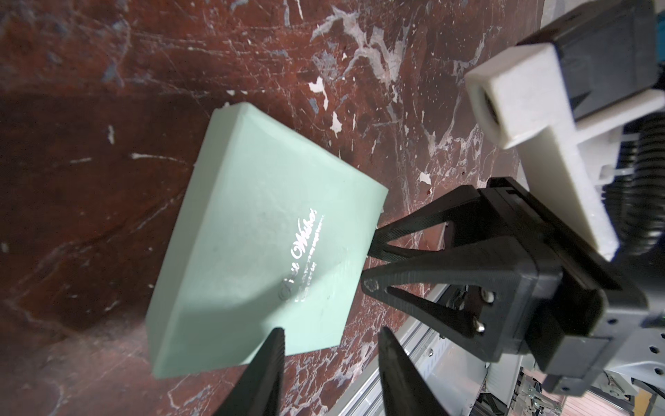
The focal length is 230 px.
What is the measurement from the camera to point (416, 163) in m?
0.224

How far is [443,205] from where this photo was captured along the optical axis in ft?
0.498

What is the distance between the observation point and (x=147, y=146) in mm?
90

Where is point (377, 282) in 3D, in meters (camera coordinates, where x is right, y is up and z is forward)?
(0.027, -0.041, 0.136)

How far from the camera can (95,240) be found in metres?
0.085

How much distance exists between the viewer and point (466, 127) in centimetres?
28.7

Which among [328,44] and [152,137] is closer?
[152,137]

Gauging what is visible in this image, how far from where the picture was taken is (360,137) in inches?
6.56

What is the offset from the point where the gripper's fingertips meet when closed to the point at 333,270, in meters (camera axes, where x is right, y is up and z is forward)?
(0.001, 0.020, 0.025)

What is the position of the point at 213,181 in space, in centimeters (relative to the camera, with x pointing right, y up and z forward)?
(-3.9, 0.8, 7.8)

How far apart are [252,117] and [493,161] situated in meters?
0.420

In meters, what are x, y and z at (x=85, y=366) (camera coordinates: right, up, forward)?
(-0.095, -0.058, 0.090)

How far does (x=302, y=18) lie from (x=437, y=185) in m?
0.208

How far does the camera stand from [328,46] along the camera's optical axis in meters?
0.135

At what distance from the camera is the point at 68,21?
0.236 feet

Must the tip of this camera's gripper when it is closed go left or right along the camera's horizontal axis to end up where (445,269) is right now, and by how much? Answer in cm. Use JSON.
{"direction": "right", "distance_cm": 5.6}

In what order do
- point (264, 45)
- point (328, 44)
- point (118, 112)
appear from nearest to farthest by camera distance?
point (118, 112)
point (264, 45)
point (328, 44)

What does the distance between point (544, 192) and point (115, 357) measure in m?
0.209

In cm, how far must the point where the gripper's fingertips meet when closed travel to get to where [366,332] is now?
14.4

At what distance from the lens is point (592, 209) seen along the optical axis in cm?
9.2

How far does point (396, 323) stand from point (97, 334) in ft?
0.814

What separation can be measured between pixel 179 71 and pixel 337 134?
88 millimetres

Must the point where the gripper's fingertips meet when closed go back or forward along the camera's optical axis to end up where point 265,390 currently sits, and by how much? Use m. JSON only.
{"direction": "back", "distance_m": 0.027}

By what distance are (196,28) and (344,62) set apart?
0.271 feet

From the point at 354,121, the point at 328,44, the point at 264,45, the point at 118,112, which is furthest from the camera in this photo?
the point at 354,121

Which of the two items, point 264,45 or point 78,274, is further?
point 264,45
